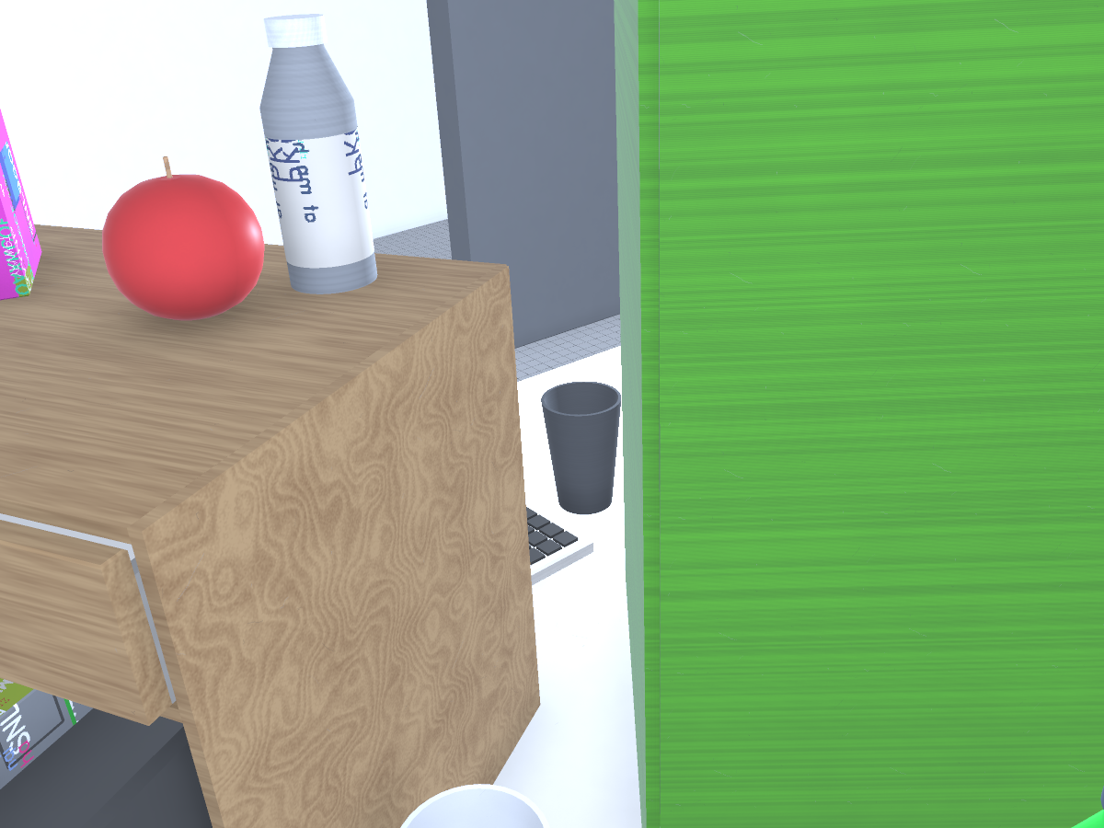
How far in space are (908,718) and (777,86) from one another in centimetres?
31.5

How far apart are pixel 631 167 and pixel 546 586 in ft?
1.552

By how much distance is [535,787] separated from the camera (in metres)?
0.648

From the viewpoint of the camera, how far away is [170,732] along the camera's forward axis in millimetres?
470

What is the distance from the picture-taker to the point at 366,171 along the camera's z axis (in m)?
4.037

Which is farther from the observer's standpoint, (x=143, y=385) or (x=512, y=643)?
(x=512, y=643)

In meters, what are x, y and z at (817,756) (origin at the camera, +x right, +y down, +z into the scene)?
(0.135, 0.175, 0.504)

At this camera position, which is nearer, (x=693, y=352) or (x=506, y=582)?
(x=693, y=352)

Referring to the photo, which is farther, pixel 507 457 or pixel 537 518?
pixel 537 518

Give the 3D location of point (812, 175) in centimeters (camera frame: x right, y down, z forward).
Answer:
(9.8, -9.0, 37.2)

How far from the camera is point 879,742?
1.635ft

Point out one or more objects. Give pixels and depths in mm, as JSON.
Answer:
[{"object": "cup", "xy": [582, 442], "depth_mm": 898}]

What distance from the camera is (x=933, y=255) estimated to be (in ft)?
1.263

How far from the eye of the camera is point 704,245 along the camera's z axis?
1.265ft

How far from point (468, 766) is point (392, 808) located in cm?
9.3

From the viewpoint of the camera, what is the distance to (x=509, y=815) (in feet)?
1.669

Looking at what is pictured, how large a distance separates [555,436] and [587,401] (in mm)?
64

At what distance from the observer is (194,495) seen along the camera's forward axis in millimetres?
353
